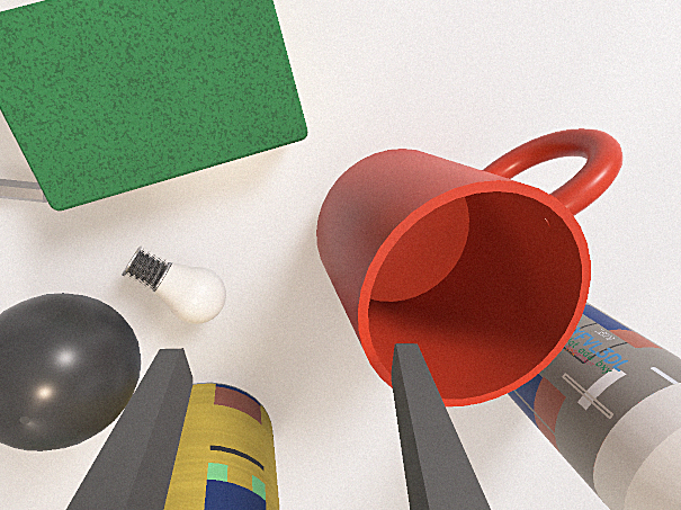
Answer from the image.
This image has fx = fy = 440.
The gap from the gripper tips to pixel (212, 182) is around 89 mm.
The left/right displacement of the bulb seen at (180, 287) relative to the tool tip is 46 mm left.
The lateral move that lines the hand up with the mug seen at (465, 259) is 75 mm right.
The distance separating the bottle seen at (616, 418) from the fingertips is 116 mm.
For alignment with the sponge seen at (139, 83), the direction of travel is left.
